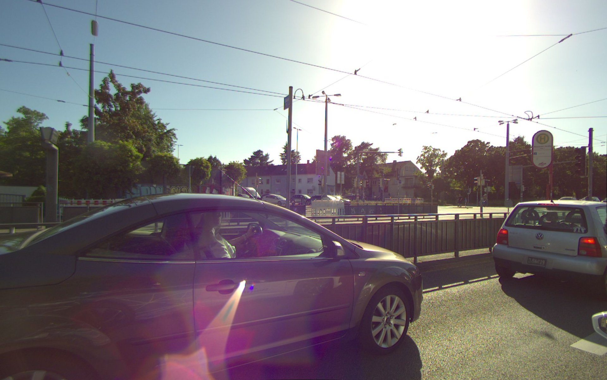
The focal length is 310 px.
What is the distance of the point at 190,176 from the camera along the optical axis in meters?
24.3

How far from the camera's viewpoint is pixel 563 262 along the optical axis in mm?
4755

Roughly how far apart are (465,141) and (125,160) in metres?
68.6

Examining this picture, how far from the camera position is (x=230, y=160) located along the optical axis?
30.6 metres

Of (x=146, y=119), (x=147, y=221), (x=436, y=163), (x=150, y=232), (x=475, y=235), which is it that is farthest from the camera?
(x=436, y=163)

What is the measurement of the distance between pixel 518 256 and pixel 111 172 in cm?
2176

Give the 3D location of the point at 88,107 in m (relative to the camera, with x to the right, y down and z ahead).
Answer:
(-13.69, -5.11, 19.59)

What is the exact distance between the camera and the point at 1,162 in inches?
1272

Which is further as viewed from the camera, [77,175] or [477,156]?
[477,156]

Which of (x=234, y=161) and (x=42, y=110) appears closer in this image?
(x=234, y=161)

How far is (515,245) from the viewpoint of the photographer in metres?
5.41

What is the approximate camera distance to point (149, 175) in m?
21.8

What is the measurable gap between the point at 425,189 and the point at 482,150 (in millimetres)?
14927

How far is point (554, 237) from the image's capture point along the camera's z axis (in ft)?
16.3

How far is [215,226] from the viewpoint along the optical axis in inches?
127

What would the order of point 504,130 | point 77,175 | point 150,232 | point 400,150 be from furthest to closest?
point 504,130
point 400,150
point 77,175
point 150,232

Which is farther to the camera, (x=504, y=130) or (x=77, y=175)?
(x=504, y=130)

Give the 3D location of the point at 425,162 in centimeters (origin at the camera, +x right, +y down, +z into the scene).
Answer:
(2860, -687, 7426)

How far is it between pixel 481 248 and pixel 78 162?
70.3 feet

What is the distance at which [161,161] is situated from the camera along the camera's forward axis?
2198 centimetres

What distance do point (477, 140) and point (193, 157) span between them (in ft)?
211

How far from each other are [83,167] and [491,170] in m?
66.0

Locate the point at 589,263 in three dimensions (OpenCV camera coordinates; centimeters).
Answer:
(417, 100, 458)
